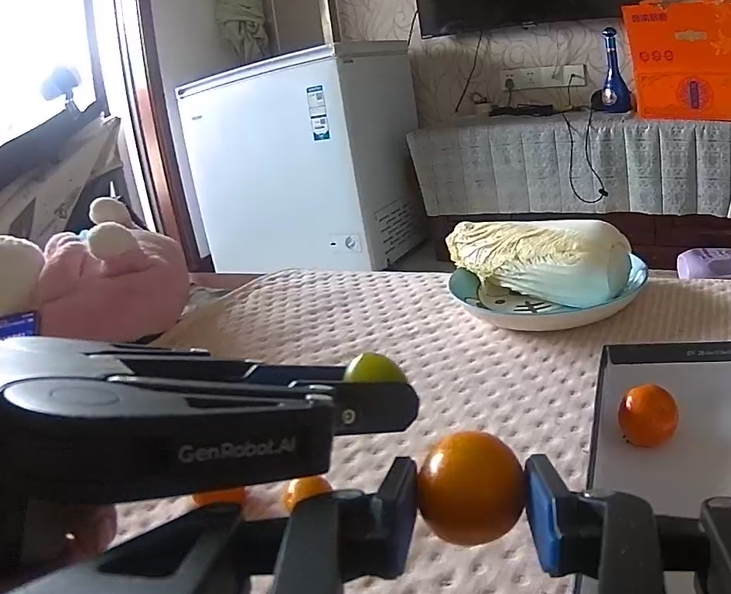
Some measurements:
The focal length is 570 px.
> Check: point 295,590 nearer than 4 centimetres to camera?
No.
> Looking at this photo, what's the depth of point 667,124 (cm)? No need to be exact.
~152 centimetres.
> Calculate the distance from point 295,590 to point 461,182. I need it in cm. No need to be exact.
~204 centimetres.
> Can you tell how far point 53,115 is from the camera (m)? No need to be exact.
~1.33 metres.
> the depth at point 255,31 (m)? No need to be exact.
~2.59 metres.
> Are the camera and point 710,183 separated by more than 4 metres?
No.
